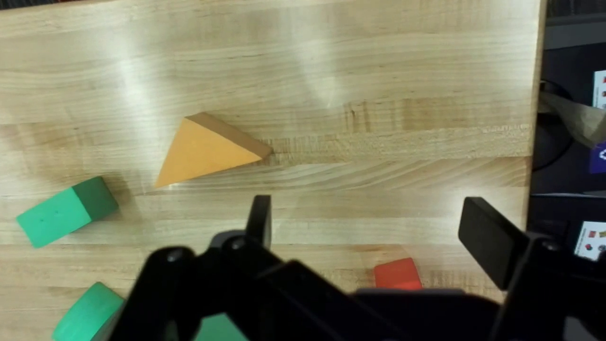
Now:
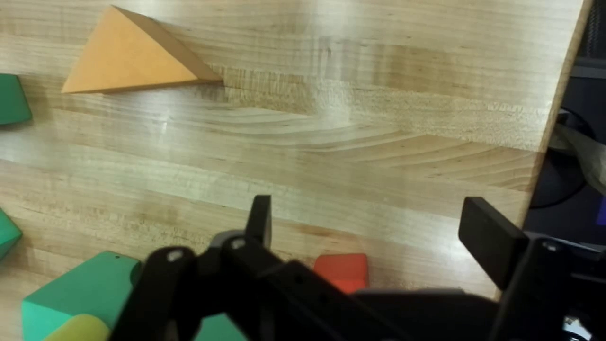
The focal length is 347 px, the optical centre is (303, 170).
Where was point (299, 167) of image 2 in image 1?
[345, 202]
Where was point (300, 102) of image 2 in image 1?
[337, 154]
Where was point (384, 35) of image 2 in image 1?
[393, 93]
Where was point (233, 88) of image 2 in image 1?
[282, 153]
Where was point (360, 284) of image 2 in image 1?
[412, 281]
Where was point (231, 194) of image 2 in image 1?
[295, 233]
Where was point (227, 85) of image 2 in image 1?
[276, 152]
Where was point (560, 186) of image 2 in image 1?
[551, 147]
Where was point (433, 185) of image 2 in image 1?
[453, 195]
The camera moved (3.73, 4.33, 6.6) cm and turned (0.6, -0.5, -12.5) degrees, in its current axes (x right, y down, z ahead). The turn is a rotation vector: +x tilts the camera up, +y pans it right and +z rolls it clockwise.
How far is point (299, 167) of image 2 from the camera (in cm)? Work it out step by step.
Same point in image 1: (345, 202)
Lens distortion: small
Without the rotation = (345, 202) rotated by (-0.6, 0.5, 12.5) degrees = (340, 214)
Shift in y = 214 - 167 = 47 px
Pixels from centre = 214 - 170 = 44 px
Depth = (focal length * move down - pixels from centre * move ahead) / shift = (347 * 4.33 - 44 * 6.6) / 47 = (1502.51 - 290.4) / 47 = 1212.11 / 47 = 25.8 cm
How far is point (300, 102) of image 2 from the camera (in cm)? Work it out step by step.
Same point in image 1: (337, 154)
Lens distortion: small
Without the rotation = (337, 154) rotated by (-0.6, 0.5, 12.5) degrees = (342, 166)
Shift in y = 166 - 102 = 64 px
Pixels from centre = 166 - 170 = -4 px
Depth = (focal length * move down - pixels from centre * move ahead) / shift = (347 * 4.33 - (-4) * 6.6) / 64 = (1502.51 - (-26.4)) / 64 = 1528.91 / 64 = 23.9 cm
